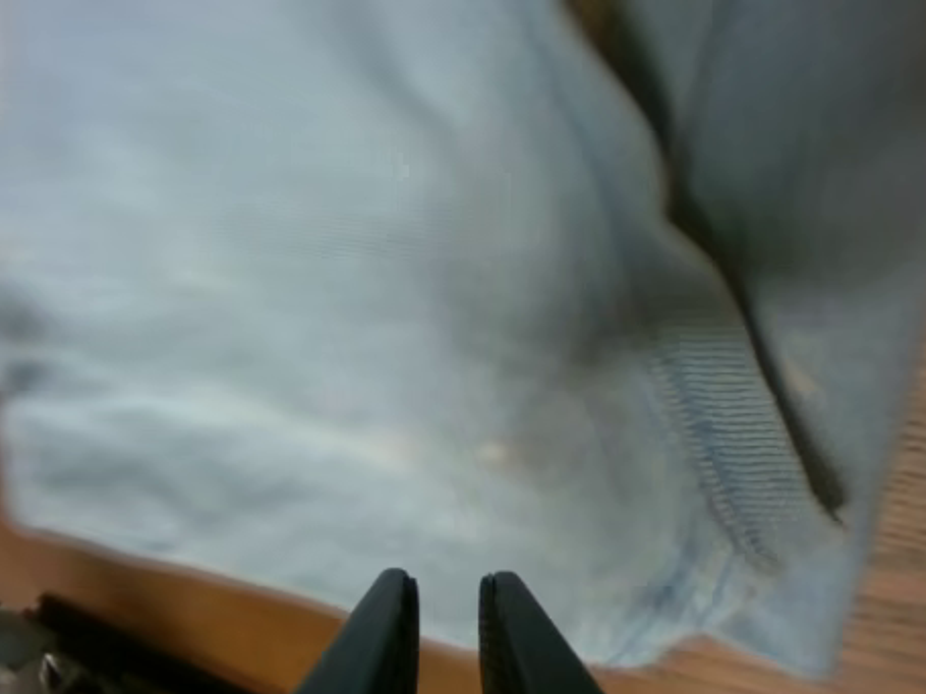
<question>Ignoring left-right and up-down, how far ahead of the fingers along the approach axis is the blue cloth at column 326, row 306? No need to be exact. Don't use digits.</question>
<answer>Nine centimetres</answer>
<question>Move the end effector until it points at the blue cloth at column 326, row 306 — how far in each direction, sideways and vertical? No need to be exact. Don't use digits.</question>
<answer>Three centimetres left and one centimetre up</answer>
